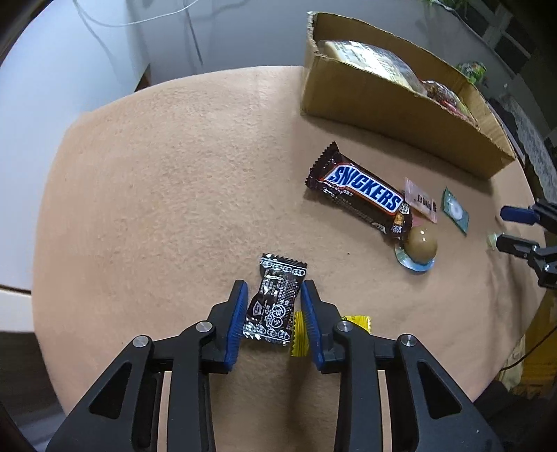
[request] Need to know how much deeper the spot at pixel (217,402) is than the spot at pixel (376,388). Use metres.
[reply] about 0.051 meters
[request] What's the as-the-crow-flies distance from the spot at pixel (123,124) to the spot at pixel (283,338), in metres?
[reply] about 0.230 meters
[request] Work out how far the spot at pixel (370,298) is from the camera's viewpoint. Use metres.
[reply] about 0.122 meters
[request] Guess how far the spot at pixel (283,338) is from the lens. Use metres.
[reply] about 0.104 meters
